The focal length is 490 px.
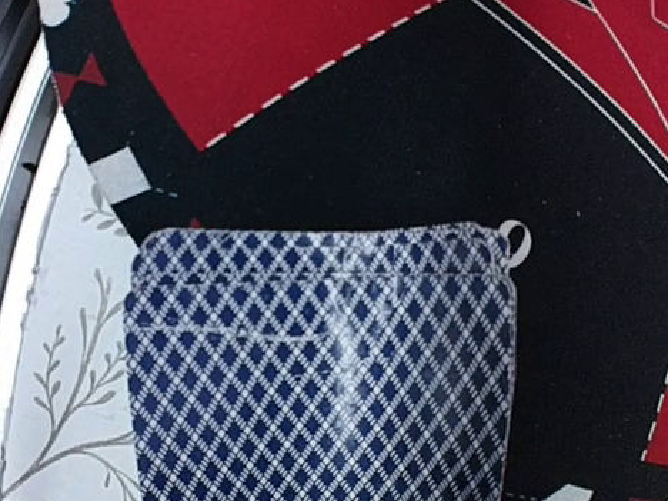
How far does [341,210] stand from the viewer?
0.338 feet

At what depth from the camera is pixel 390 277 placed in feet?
0.213

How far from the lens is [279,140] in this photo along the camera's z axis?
0.340 ft

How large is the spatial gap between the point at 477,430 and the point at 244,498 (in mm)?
34

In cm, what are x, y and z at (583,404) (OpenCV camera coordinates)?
(6.0, 3.6, 10.2)

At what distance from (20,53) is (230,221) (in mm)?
96

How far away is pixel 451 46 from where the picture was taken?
0.109m

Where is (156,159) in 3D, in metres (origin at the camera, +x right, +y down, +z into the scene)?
(-0.039, -0.020, 0.101)

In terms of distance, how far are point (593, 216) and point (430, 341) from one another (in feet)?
0.228

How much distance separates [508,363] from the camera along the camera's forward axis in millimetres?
66

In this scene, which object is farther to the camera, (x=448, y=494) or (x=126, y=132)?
(x=126, y=132)

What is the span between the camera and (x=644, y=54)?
0.376ft

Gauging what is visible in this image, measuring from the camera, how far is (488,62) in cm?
11.0

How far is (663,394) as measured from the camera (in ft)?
0.342

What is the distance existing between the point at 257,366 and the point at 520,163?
78 mm

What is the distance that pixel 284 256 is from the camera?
0.216ft

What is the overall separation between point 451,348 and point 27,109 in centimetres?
13.0

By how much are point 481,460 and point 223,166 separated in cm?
7.7

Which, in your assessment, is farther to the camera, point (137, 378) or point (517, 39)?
point (517, 39)

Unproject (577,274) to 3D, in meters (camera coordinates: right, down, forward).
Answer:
(0.058, 0.005, 0.106)

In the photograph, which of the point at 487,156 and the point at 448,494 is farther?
the point at 487,156
